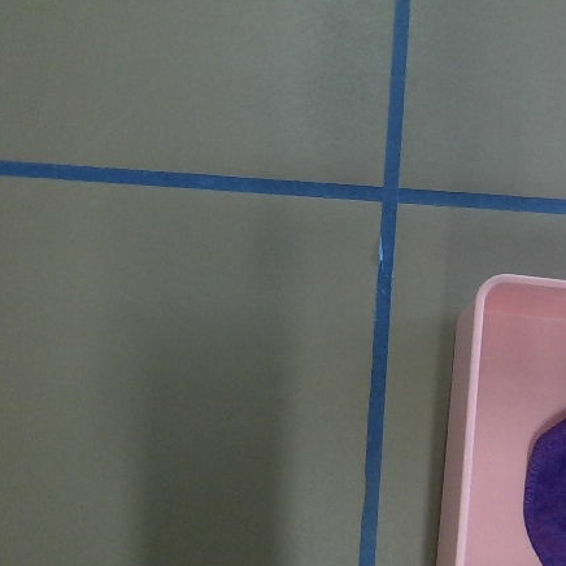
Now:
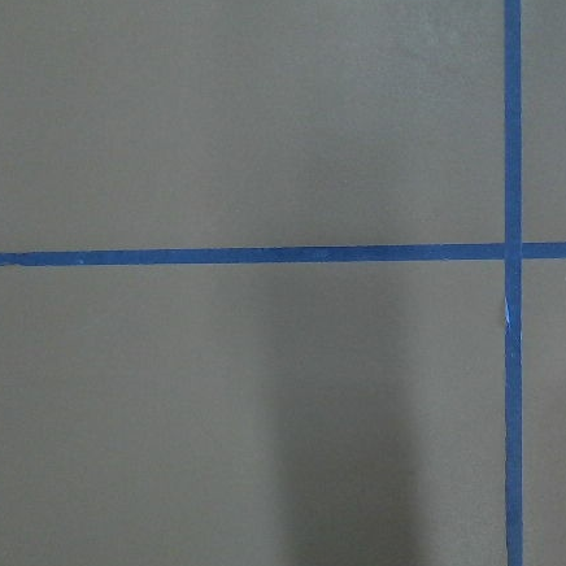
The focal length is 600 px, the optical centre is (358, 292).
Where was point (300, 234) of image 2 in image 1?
[188, 161]
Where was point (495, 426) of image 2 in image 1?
[362, 358]
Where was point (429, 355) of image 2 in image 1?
[304, 286]
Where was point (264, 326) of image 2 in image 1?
[142, 248]
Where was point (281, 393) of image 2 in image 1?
[153, 317]
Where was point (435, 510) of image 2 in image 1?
[298, 439]
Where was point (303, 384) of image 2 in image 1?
[176, 309]
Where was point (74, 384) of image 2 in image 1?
out of view
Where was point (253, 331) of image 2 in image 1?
[130, 253]
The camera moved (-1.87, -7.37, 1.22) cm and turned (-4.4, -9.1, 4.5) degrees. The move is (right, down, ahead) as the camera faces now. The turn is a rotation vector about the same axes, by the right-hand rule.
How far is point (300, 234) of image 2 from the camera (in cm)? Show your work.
Match in image 1: (188, 161)
Lens distortion: small
Without the rotation = (188, 161) rotated by (4.4, 9.1, -4.5) degrees = (274, 127)
Parallax in y = 127 − 234 = -107 px
Pixels from centre = 127 − 292 = -165 px
Depth = (focal length × move down − pixels from centre × move ahead) ÷ parallax = (600 × (-7.37) − (-165) × 1.22) ÷ (-107) = (-4422 − (-201.3)) ÷ (-107) = -4220.7 ÷ (-107) = 39.4 cm
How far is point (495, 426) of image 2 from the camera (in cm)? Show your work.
Match in image 1: (362, 358)
Lens distortion: small
Without the rotation = (362, 358) rotated by (4.4, 9.1, -4.5) degrees = (461, 308)
Parallax in y = 308 − 426 = -118 px
Pixels from centre = 308 − 292 = 16 px
Depth = (focal length × move down − pixels from centre × move ahead) ÷ parallax = (600 × (-7.37) − 16 × 1.22) ÷ (-118) = (-4422 − 19.52) ÷ (-118) = -4441.52 ÷ (-118) = 37.6 cm
